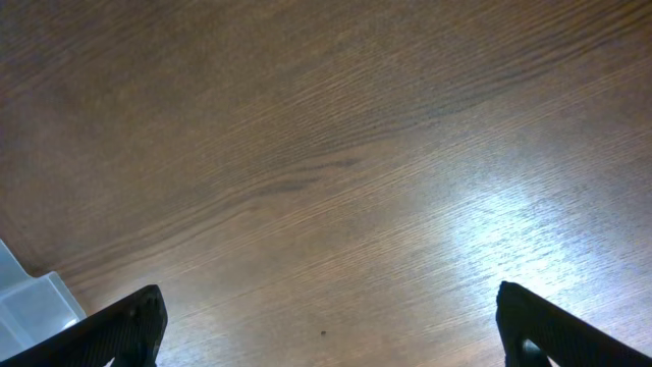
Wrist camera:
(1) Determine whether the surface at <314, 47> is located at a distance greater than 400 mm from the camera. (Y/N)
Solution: N
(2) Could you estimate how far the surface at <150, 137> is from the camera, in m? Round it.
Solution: approx. 0.28 m
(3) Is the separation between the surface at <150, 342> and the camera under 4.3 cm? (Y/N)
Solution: N
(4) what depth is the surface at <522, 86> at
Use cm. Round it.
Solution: approx. 26 cm
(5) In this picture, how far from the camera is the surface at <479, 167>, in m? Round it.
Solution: approx. 0.28 m
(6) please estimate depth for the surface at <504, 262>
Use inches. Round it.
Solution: approx. 12 in
